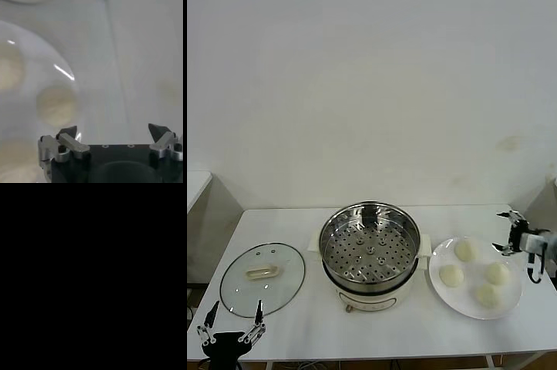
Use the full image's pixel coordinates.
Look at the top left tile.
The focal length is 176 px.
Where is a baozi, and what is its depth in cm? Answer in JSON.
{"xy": [55, 105], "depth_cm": 36.6}
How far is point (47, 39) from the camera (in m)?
0.386
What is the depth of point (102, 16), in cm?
55.1
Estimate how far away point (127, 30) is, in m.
0.549
